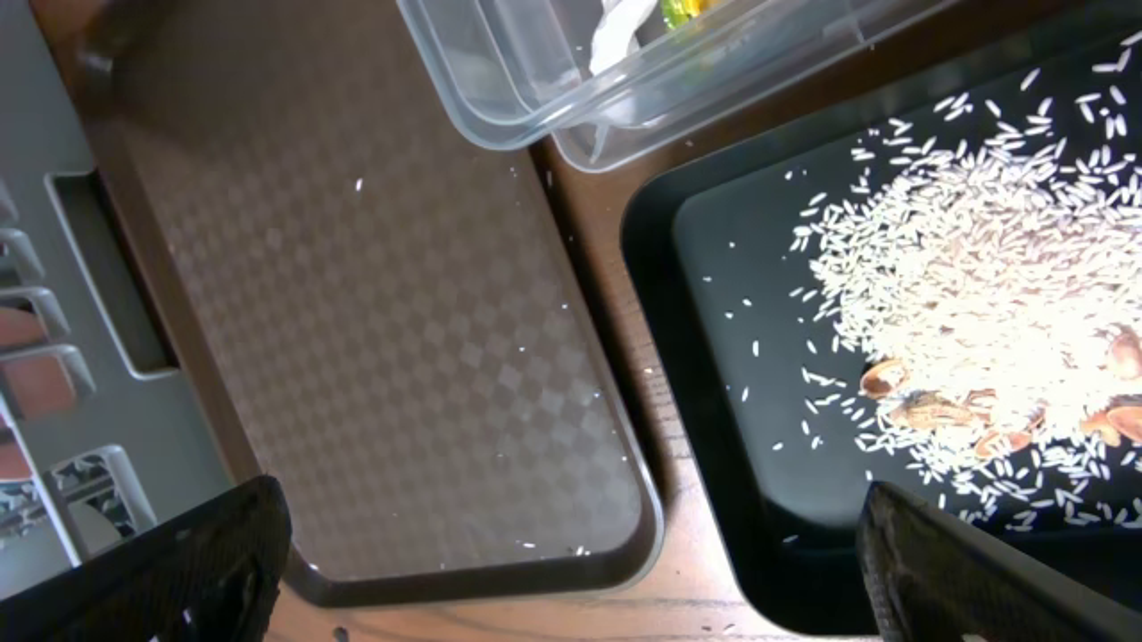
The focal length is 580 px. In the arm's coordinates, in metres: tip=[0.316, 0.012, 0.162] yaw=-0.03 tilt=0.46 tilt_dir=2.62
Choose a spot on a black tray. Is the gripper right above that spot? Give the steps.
Black tray: at (711, 214)
Where the gripper would land: (725, 323)
Error right in the image ≈ -0.008 m
Error up in the image ≈ 0.045 m
Image right, in the arm's axes = (cos(yaw), sin(yaw)) = (cos(-0.03), sin(-0.03)) = (1.000, -0.030)
Image up, in the arm's axes = (-sin(yaw), cos(yaw)) = (0.030, 1.000)
Move = error right × image right + error up × image up = -0.008 × (1.000, -0.030) + 0.045 × (0.030, 1.000) = (-0.007, 0.045) m
New position = tip + move = (0.316, 0.012) + (-0.007, 0.045) = (0.309, 0.057) m
Distance to move = √((-0.007)² + 0.045²) = 0.046 m
Lined up (within 0.02 m)? 0.046 ≥ 0.02, so no
